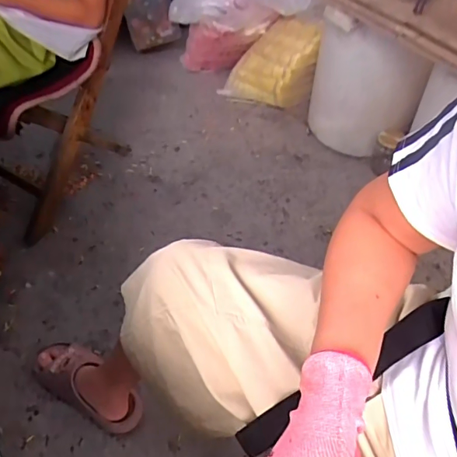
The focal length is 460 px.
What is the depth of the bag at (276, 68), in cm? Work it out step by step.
Edge pixels: (291, 17), (273, 106)
True size: about 30.4 cm
Apparent size = sqrt((291 - 273)^2 + (106 - 17)^2) = 91 px
Distance from the camera = focal length * true size / apparent size = 460 * 30.4 / 91 = 153.7 cm
